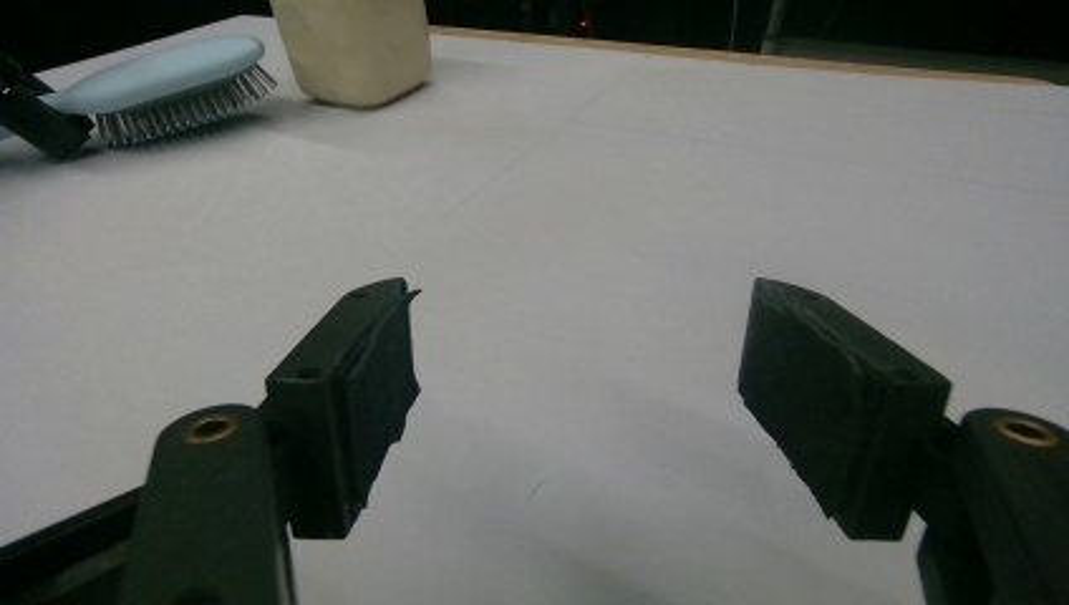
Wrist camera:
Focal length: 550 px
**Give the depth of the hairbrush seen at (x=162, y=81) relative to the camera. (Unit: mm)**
The hairbrush seen at (x=162, y=81) sits about 325 mm away.

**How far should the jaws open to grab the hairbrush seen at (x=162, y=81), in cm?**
Probably around 4.7 cm.

